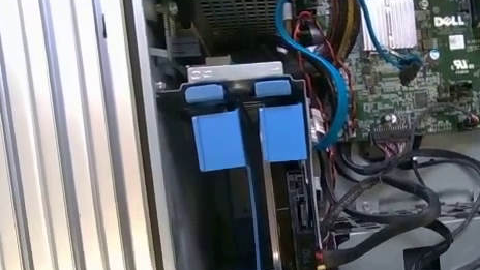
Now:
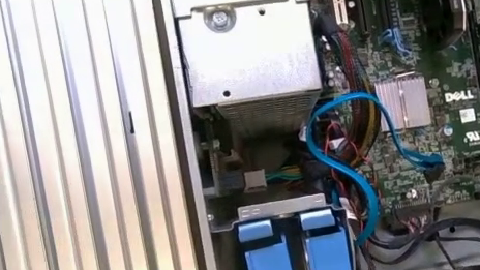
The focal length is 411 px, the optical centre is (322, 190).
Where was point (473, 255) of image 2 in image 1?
[451, 190]
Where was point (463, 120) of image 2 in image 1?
[452, 47]
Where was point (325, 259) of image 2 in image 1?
[279, 131]
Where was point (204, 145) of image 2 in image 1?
[159, 7]
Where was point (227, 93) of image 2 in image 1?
out of view
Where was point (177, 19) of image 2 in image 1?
out of view
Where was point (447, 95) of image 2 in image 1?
[436, 19]
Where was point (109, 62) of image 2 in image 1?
out of view
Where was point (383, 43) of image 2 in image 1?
out of view
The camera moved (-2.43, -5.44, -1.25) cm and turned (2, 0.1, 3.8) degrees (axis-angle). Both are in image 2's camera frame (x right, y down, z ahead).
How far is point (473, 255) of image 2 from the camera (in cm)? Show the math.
Same point in image 1: (451, 190)
Lens distortion: small
Corrected for the turn = (451, 190) rotated by (-2, -0.1, -3.8) degrees = (450, 196)
Shift in y = 196 - 255 = -59 px
Pixels from centre = 196 - 190 = 6 px
Depth = (focal length * move down - pixels from centre * move ahead) / shift = (411 * (-5.44) - 6 * (-1.25)) / (-59) = (-2235.84 - (-7.5)) / (-59) = -2228.34 / (-59) = 37.8 cm
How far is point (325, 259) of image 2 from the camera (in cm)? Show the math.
Same point in image 1: (279, 131)
Lens distortion: small
Corrected for the turn = (279, 131) rotated by (-2, -0.1, -3.8) degrees = (275, 149)
Shift in y = 149 - 259 = -110 px
Pixels from centre = 149 - 190 = -41 px
Depth = (focal length * move down - pixels from centre * move ahead) / shift = (411 * (-5.44) - (-41) * (-1.25)) / (-110) = (-2235.84 - 51.25) / (-110) = -2287.09 / (-110) = 20.8 cm
